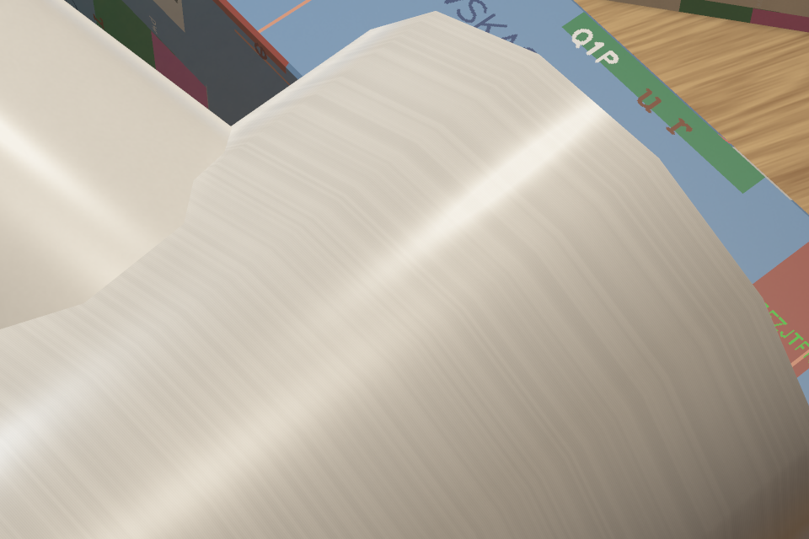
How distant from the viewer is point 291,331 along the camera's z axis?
0.868ft

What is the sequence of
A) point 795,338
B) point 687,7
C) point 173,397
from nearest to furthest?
point 173,397, point 795,338, point 687,7

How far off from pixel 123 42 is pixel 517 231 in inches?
9.30

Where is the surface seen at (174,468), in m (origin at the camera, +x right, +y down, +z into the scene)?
(-0.025, 0.022, 0.255)

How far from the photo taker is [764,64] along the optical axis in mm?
672

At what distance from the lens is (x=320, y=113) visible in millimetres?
290

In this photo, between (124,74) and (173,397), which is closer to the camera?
(173,397)

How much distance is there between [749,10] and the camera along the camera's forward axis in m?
0.674

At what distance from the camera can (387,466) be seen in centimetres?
26.0

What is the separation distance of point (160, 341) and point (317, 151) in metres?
0.034

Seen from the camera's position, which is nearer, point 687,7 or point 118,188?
point 118,188

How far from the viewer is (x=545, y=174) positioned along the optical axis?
276mm

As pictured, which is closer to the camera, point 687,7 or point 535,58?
point 535,58

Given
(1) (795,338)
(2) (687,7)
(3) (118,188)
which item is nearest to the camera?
(3) (118,188)

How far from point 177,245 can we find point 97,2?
8.85 inches

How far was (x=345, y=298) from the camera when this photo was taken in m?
0.267

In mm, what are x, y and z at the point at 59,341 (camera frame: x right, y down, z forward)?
(-40, 8, 268)

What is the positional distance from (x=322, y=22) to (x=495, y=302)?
6.81 inches

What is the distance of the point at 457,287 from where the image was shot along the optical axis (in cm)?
26.8

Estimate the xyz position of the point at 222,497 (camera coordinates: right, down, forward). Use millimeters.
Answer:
(-20, 25, 254)

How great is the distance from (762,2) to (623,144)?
404 mm

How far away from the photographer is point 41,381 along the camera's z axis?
26.3 centimetres

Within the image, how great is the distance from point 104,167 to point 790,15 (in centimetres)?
42.2
